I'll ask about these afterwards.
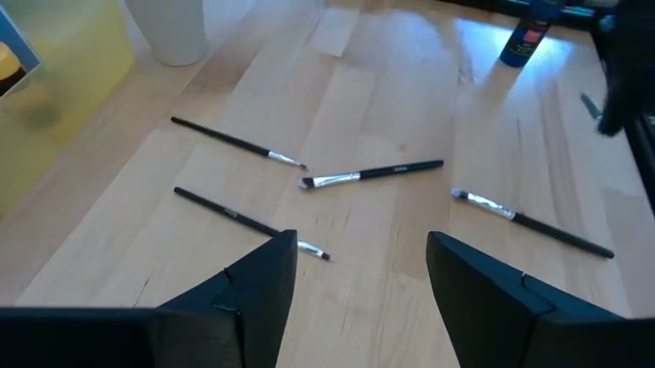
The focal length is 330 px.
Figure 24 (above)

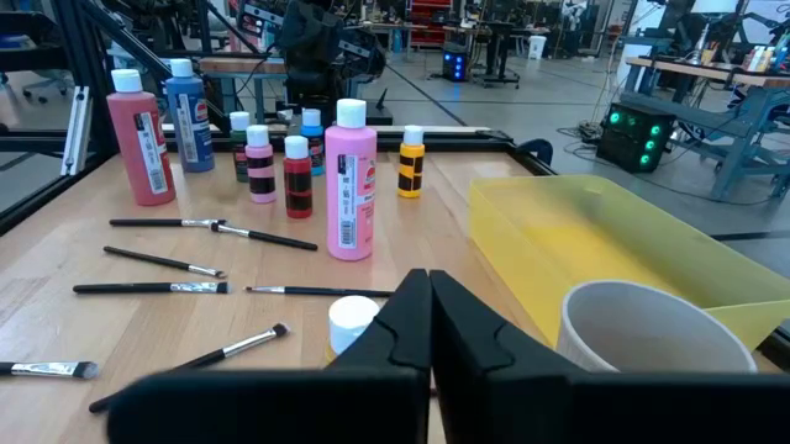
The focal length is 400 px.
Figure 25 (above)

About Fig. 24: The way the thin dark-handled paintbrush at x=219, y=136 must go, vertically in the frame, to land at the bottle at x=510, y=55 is up.
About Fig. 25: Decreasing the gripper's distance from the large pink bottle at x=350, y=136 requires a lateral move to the left.
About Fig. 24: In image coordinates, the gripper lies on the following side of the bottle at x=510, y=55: left.
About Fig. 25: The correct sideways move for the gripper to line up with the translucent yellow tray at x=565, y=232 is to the right.
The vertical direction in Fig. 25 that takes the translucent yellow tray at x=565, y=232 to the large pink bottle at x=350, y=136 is up.
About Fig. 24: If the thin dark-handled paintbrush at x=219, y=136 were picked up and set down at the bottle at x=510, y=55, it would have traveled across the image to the right.
